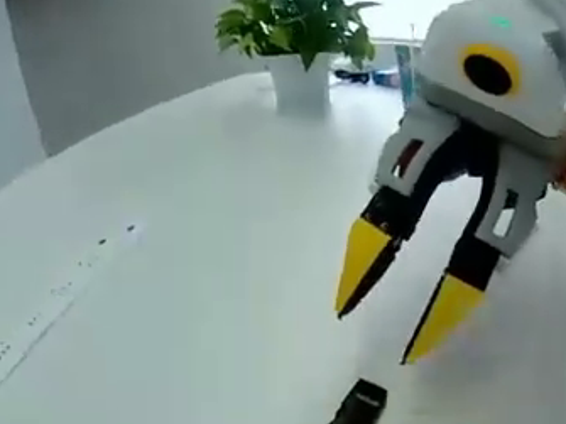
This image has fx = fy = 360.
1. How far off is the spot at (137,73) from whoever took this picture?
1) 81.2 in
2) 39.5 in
1
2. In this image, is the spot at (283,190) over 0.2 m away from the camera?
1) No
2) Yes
2
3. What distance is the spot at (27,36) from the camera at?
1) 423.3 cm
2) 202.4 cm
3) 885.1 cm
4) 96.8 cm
2
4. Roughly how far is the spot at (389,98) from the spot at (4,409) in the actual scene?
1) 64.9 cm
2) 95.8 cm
2
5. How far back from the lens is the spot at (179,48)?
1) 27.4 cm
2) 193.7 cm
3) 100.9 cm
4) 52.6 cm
2
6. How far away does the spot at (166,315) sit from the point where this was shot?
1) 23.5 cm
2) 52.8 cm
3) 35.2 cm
1
